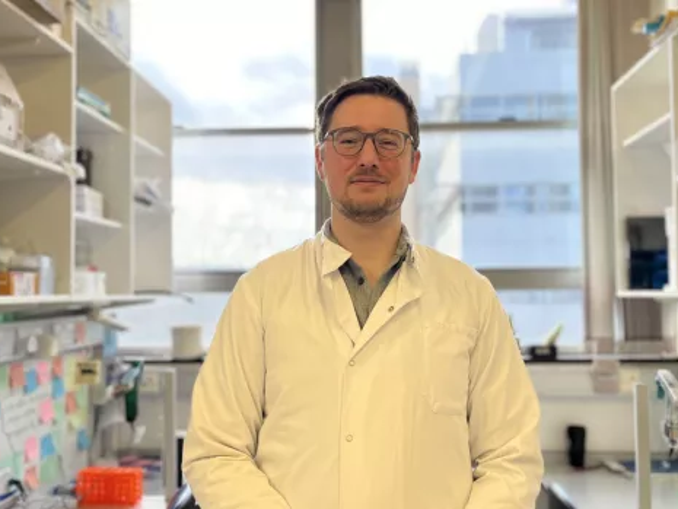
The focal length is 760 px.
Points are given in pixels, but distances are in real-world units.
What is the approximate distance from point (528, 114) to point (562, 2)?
0.55 metres

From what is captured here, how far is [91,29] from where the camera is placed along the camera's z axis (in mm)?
2340

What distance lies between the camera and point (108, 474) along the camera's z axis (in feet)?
7.37

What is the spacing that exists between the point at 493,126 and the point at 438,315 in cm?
235

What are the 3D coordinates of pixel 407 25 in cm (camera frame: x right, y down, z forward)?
(32, -108, 359)

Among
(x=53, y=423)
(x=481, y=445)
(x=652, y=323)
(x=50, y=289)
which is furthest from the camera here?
(x=652, y=323)

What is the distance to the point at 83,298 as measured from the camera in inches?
88.1

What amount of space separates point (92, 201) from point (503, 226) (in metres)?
1.88

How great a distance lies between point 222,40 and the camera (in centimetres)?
366

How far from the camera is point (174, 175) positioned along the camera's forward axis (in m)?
3.63

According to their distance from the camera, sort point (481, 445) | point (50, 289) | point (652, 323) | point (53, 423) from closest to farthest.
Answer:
point (481, 445), point (50, 289), point (53, 423), point (652, 323)

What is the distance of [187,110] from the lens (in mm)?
3654

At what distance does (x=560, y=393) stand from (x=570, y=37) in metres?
1.64

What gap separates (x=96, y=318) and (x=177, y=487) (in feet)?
2.38

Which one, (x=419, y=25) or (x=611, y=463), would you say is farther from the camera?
(x=419, y=25)

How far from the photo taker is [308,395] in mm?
1281

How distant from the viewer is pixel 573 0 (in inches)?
139

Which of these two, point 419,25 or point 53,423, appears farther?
point 419,25

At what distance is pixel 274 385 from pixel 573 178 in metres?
2.58

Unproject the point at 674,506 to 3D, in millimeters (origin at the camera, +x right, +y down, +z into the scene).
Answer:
(992, 746, 2246)

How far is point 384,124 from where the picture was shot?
1.34m

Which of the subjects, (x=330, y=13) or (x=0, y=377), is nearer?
(x=0, y=377)

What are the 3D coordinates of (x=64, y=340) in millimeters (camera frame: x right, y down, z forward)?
(-949, 298, 2653)
